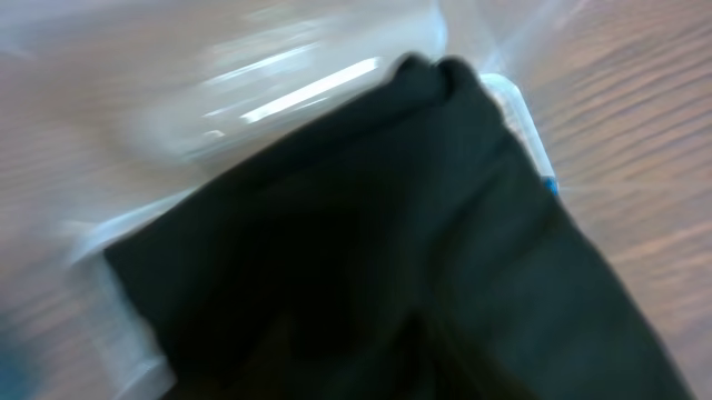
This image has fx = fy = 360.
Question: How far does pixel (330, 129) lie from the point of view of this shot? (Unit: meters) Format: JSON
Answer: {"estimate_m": 0.185}

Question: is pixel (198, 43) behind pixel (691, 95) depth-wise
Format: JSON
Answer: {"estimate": false}

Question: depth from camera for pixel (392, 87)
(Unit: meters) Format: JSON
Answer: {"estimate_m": 0.189}

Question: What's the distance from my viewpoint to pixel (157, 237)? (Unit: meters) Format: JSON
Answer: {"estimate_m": 0.170}

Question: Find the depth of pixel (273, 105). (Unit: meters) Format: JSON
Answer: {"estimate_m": 0.185}

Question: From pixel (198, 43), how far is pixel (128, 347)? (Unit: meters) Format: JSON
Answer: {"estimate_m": 0.152}

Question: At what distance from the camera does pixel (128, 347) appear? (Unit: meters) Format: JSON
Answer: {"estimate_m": 0.168}

